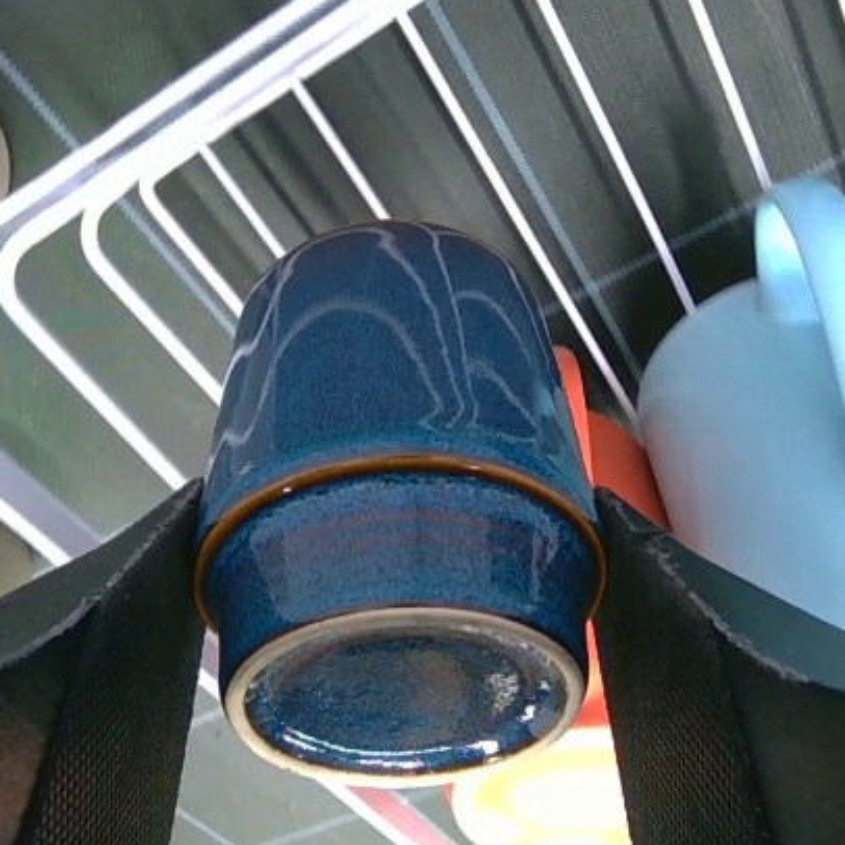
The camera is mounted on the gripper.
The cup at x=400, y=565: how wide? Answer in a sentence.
The physical width of the cup at x=400, y=565 comes out to 5.6 centimeters.
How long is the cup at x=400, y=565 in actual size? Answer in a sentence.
Tip to tip, the cup at x=400, y=565 measures about 9.6 centimeters.
